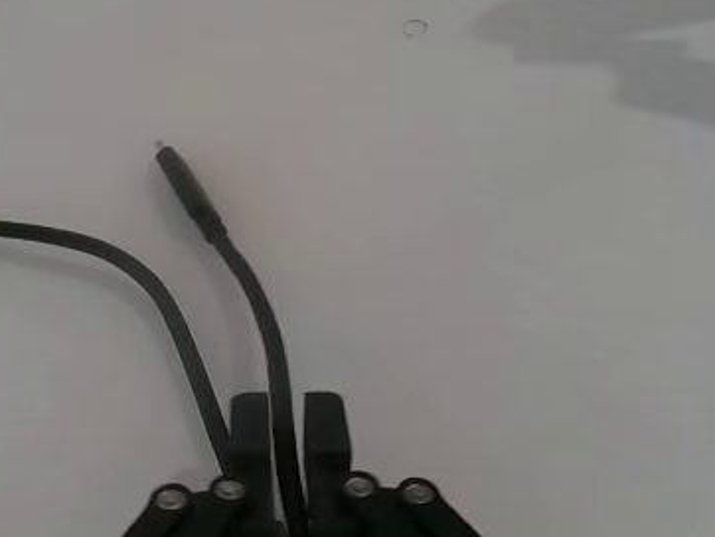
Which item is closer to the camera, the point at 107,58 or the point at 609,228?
the point at 609,228

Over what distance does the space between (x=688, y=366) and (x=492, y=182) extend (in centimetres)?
7.9

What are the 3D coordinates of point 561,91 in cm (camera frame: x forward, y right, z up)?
(27.4, 6.7, 5.8)

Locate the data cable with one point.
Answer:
(263, 310)

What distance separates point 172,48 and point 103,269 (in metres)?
0.106

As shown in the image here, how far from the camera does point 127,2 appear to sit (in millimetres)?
328

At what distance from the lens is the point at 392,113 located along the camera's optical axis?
10.74 inches

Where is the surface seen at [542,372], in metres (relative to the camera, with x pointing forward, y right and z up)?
(0.211, 0.048, -0.028)

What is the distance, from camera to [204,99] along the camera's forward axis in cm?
28.6

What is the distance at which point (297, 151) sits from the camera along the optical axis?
0.264 m

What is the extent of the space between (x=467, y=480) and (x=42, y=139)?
19.8 cm

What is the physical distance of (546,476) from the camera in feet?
0.630

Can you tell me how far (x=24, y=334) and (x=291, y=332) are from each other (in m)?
0.088

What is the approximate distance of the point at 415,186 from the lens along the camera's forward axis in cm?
25.2

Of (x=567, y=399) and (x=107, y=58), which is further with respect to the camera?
(x=107, y=58)

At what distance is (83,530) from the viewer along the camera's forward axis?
194 mm

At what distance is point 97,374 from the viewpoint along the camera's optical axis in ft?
0.735

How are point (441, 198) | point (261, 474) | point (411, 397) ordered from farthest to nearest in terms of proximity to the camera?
point (441, 198)
point (411, 397)
point (261, 474)
